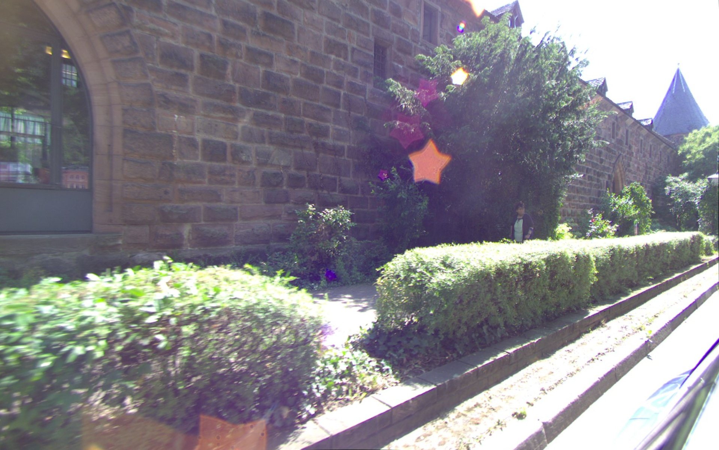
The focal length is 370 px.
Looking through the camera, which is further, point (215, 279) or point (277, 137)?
point (277, 137)

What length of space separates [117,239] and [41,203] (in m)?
1.32

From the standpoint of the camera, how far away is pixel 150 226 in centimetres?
683

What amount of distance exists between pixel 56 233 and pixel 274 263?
12.3 ft

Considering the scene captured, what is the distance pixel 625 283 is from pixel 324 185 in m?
6.55

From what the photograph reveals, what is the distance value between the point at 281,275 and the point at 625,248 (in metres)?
5.87

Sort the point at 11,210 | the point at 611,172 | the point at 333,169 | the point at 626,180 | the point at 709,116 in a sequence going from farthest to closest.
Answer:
1. the point at 709,116
2. the point at 626,180
3. the point at 611,172
4. the point at 333,169
5. the point at 11,210

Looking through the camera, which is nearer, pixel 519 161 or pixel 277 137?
pixel 277 137

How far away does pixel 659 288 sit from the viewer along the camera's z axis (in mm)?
6850

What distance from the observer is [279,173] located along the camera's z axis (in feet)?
28.0

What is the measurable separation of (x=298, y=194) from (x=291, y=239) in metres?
1.04

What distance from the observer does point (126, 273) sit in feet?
21.7

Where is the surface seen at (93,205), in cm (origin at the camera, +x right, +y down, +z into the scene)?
(-465, -26, 663)

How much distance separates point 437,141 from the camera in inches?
356

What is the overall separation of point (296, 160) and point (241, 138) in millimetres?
1392

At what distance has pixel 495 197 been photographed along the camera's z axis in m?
10.9

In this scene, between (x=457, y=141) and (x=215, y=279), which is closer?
(x=215, y=279)

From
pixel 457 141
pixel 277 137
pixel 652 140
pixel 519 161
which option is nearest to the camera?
pixel 277 137

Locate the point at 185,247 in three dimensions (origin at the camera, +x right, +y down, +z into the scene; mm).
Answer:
(-3292, 508, 7252)

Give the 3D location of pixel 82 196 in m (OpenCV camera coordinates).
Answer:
(-4.85, -0.41, 6.62)

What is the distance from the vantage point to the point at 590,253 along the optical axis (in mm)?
4909

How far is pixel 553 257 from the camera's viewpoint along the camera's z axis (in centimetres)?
425

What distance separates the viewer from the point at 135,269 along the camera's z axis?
666 cm
